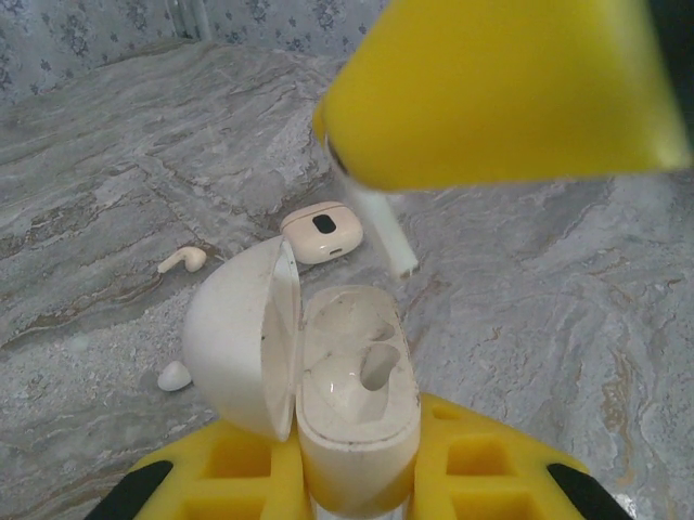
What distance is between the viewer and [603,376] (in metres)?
0.227

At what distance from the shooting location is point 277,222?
323 millimetres

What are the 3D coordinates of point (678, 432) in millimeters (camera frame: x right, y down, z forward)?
(163, 84, 205)

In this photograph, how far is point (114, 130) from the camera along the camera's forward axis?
1.412 ft

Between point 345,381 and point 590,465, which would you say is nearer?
point 345,381

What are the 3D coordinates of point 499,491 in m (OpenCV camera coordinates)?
(0.020, 0.030, 0.055)

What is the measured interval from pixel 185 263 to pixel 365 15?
0.457 meters

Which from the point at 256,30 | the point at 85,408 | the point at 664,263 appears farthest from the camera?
the point at 256,30

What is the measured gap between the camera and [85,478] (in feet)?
0.633

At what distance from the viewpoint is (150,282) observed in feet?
0.920

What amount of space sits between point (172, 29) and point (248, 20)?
13.8 cm

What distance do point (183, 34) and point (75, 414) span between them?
65.8 cm

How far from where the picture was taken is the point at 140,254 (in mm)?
300

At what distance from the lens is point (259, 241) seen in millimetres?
309

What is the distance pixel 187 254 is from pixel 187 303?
3.4cm

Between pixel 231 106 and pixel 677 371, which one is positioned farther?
pixel 231 106

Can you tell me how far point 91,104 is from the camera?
475mm
